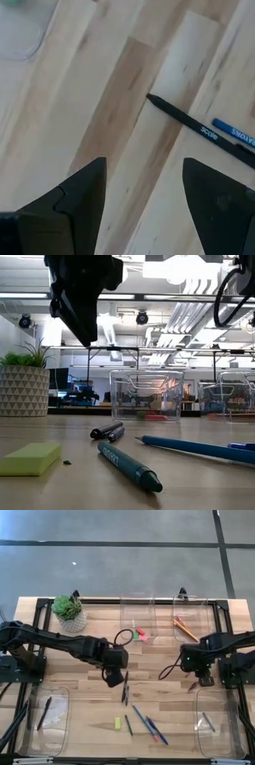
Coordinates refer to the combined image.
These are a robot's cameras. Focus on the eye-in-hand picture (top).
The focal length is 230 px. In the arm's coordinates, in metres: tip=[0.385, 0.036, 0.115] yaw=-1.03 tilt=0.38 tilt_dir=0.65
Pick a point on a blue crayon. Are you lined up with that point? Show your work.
Blue crayon: pixel (251, 140)
Where the gripper would land: (143, 151)
Error right in the image: about 0.105 m
Error up in the image: about 0.012 m
Image right, in the arm's axes = (cos(yaw), sin(yaw)) = (cos(-1.03), sin(-1.03)) = (0.515, -0.857)
Image up, in the arm's axes = (-sin(yaw), cos(yaw)) = (0.857, 0.515)
Move = error right * image right + error up * image up = 0.105 * (0.515, -0.857) + 0.012 * (0.857, 0.515) = (0.064, -0.084) m
New position = tip + move = (0.385, 0.036) + (0.064, -0.084) = (0.449, -0.048) m
Length of the move = sqrt(0.064^2 + (-0.084)^2) = 0.106 m
Lined up (within 0.02 m)? 0.106 >= 0.02, so no
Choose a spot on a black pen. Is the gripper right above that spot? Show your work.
Black pen: pixel (207, 133)
Where the gripper would land: (143, 151)
Error right in the image: about 0.062 m
Error up in the image: about 0.018 m
Image right, in the arm's axes = (cos(yaw), sin(yaw)) = (cos(-1.03), sin(-1.03)) = (0.515, -0.857)
Image up, in the arm's axes = (-sin(yaw), cos(yaw)) = (0.857, 0.515)
Move = error right * image right + error up * image up = 0.062 * (0.515, -0.857) + 0.018 * (0.857, 0.515) = (0.047, -0.044) m
New position = tip + move = (0.385, 0.036) + (0.047, -0.044) = (0.432, -0.008) m
Length of the move = sqrt(0.047^2 + (-0.044)^2) = 0.064 m
Lined up (within 0.02 m)? 0.064 >= 0.02, so no
